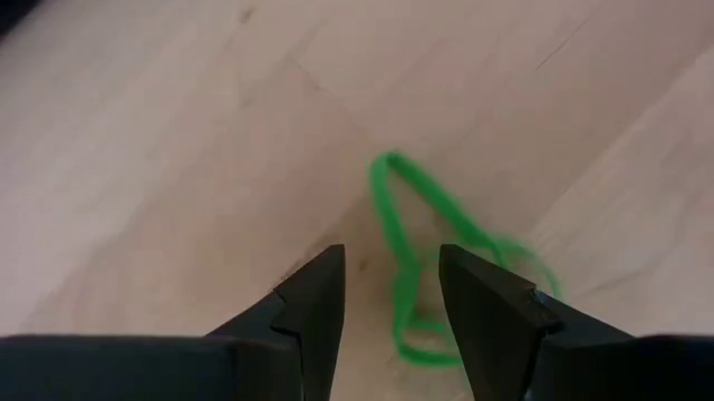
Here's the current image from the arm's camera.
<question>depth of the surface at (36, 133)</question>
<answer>Maybe 0.111 metres.</answer>
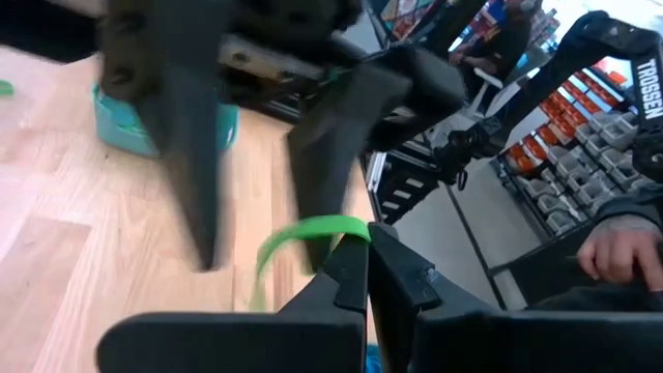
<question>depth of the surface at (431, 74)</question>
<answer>Maybe 0.144 metres.</answer>
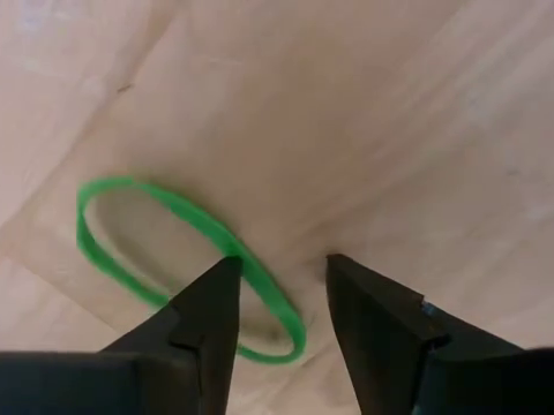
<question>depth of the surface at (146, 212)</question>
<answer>Maybe 0.095 metres.</answer>
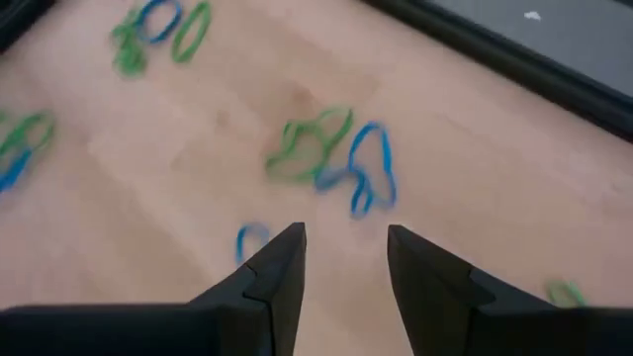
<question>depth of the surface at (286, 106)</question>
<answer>Maybe 0.305 metres.</answer>
